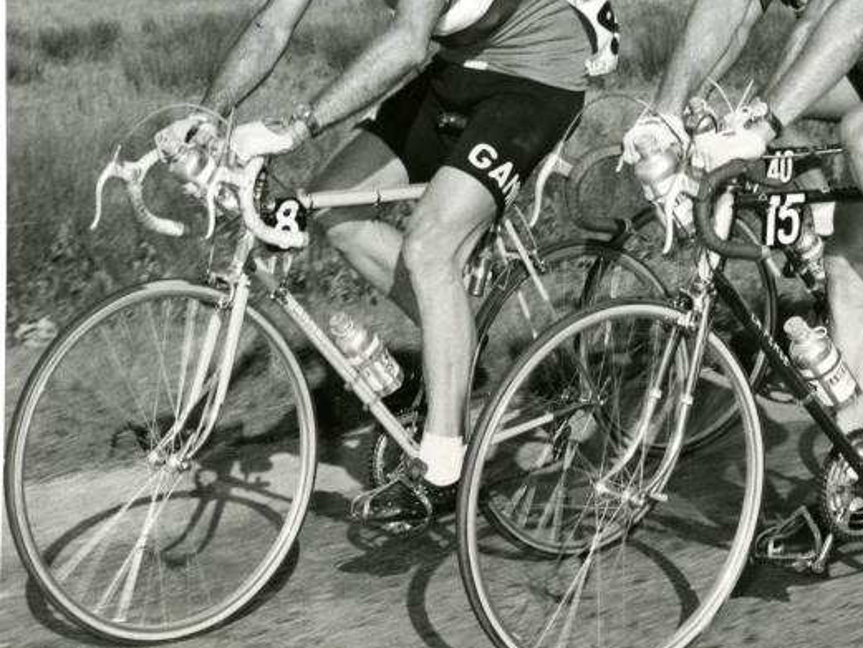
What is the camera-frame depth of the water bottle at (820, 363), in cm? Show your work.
Edge pixels: (791, 316), (844, 407)
Real span across the view ~ 29.2 cm
Span in the image = sqrt((844 - 791)**2 + (407 - 316)**2) = 105 px
Focal length ~ 1590 px
Distance = focal length * real span / span in the image = 1590 * 29.2 / 105 = 442.2 cm
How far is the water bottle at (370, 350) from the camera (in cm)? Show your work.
Edge pixels: (336, 312), (395, 391)
Real span across the view ~ 29.1 cm
Span in the image = sqrt((395 - 336)**2 + (391 - 312)**2) = 99 px
Distance = focal length * real span / span in the image = 1590 * 29.1 / 99 = 467.4 cm
